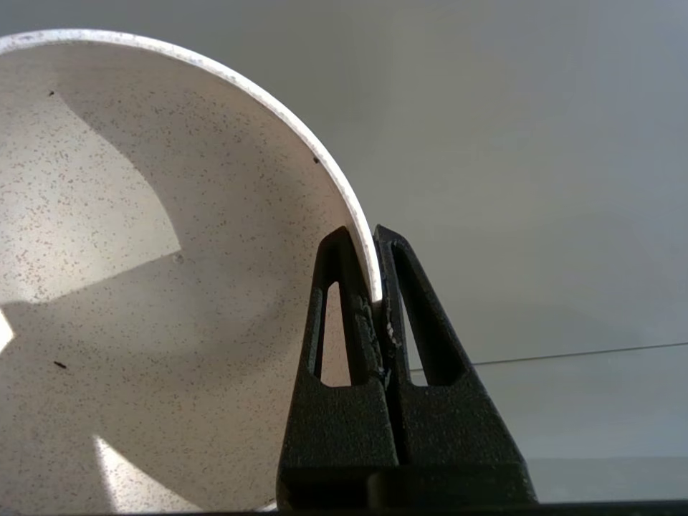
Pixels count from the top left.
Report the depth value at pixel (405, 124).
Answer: About 215 millimeters.
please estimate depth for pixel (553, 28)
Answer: About 180 millimeters.
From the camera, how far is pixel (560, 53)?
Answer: About 185 millimeters.
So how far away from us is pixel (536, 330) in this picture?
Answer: About 284 millimeters.
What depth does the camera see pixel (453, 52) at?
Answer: About 192 millimeters.
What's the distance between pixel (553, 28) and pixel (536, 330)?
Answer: About 171 millimeters.
